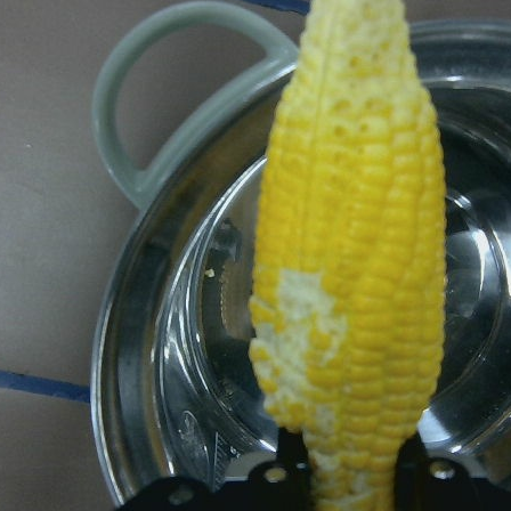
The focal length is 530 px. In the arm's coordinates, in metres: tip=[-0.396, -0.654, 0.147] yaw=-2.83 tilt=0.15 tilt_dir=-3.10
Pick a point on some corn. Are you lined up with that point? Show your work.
Corn: pixel (347, 302)
Going straight down, the gripper lands at: (341, 428)
Error right in the image ≈ -0.005 m
Error up in the image ≈ 0.048 m
Image right, in the arm's axes = (cos(yaw), sin(yaw)) = (cos(-2.83), sin(-2.83)) = (-0.952, -0.307)
Image up, in the arm's axes = (-sin(yaw), cos(yaw)) = (0.307, -0.952)
Move = error right × image right + error up × image up = -0.005 × (-0.952, -0.307) + 0.048 × (0.307, -0.952) = (0.019, -0.044) m
Goal = tip + move = (-0.396, -0.654) + (0.019, -0.044) = (-0.377, -0.698) m
Distance to move = √(0.019² + (-0.044)²) = 0.048 m
Lined up (within 0.02 m)? 0.048 ≥ 0.02, so no
